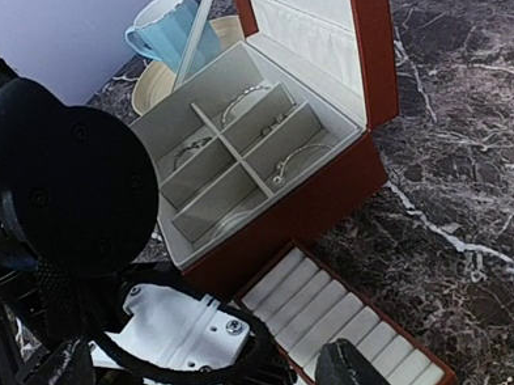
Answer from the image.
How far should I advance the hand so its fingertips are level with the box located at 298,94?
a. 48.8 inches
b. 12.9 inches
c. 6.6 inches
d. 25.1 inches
b.
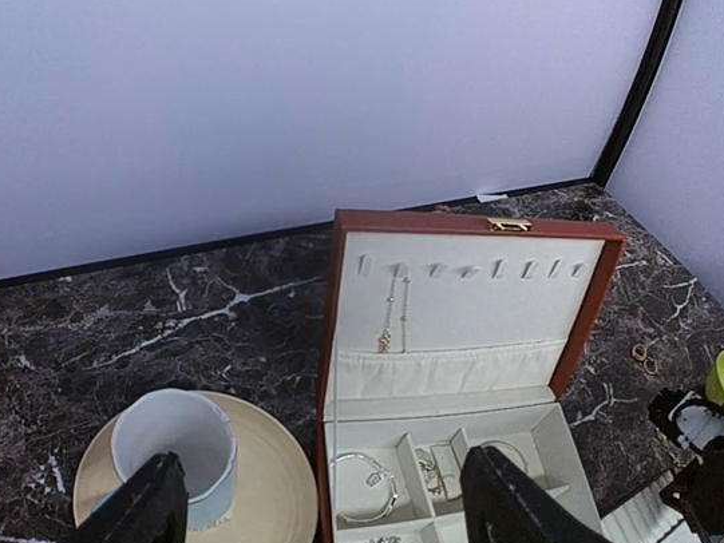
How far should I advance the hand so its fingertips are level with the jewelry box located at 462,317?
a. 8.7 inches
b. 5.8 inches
a.
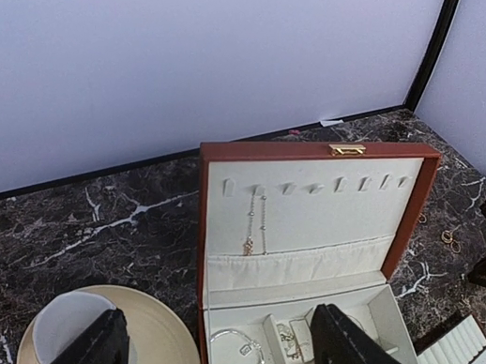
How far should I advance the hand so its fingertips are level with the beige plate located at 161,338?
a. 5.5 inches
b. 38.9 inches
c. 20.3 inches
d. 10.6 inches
a.
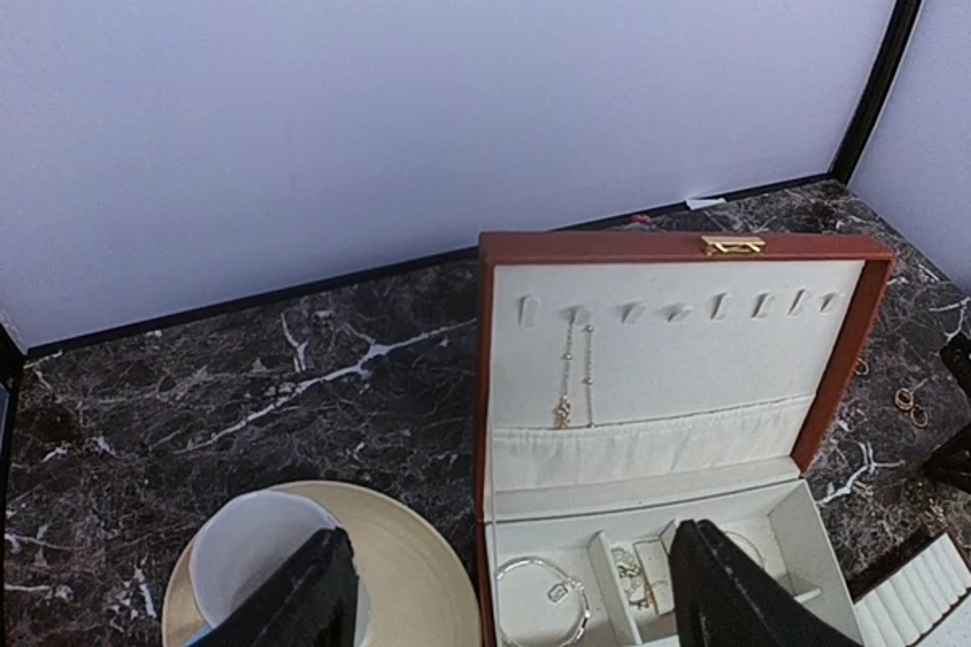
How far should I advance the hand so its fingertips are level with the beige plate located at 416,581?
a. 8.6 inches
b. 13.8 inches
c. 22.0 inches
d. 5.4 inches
d.
